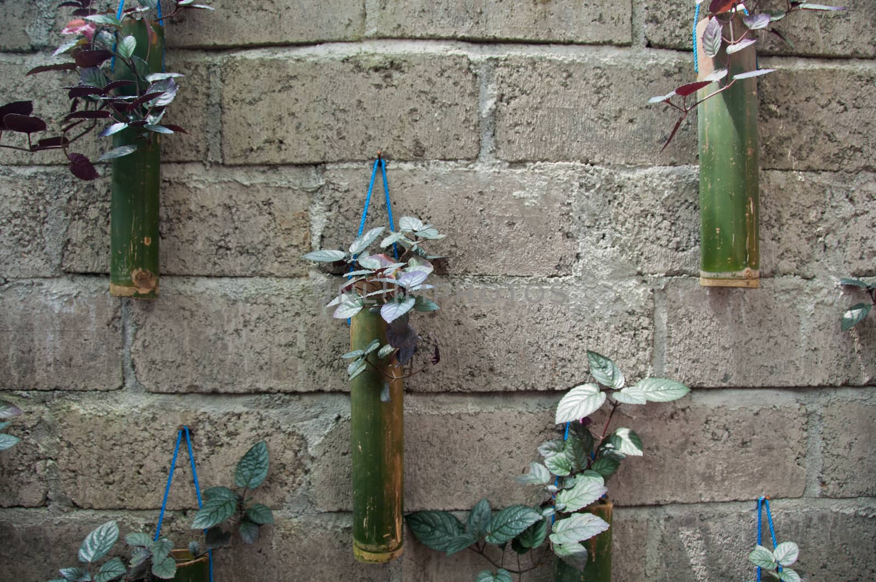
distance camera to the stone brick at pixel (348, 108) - 48.6 inches.
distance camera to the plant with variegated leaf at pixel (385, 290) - 43.9 inches.
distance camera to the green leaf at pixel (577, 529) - 44.4 inches.
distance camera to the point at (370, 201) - 48.7 inches.
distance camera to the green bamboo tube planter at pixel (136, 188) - 45.9 inches.
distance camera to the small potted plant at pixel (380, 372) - 44.9 inches.
